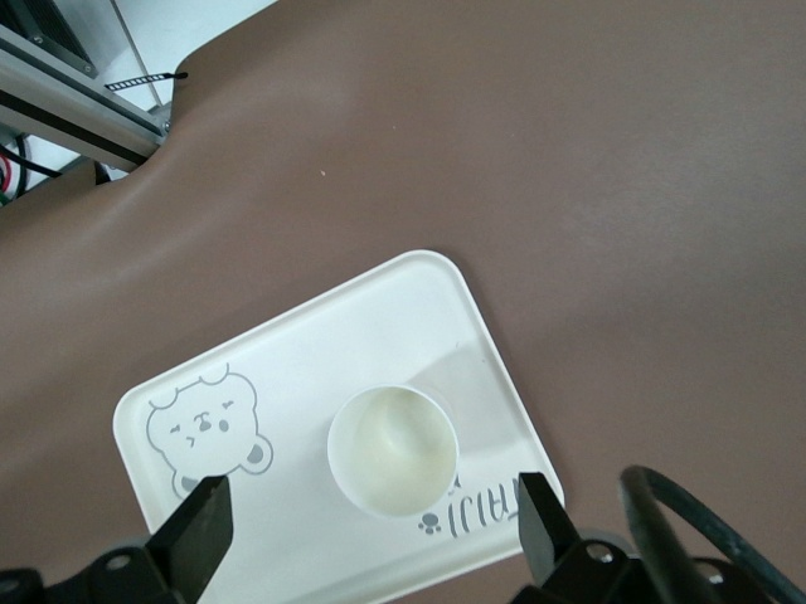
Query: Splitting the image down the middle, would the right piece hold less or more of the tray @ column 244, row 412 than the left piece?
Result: Less
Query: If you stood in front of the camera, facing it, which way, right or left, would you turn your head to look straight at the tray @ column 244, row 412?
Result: Right
